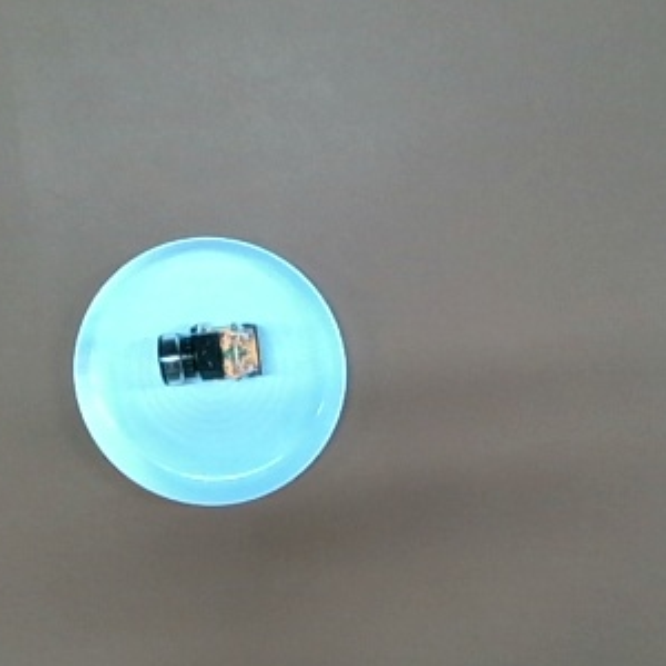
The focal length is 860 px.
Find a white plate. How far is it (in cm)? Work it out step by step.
Position in the image: (200, 440)
Edge pixels: (74, 371), (345, 371)
Span in the image = 345 - 74 = 271 px
Real span ≈ 18.5 cm
Depth = focal length * real span / span in the image = 860 * 18.5 / 271 = 58.7 cm
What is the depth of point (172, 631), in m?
0.636
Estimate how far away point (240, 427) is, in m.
0.607
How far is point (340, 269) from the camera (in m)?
0.589
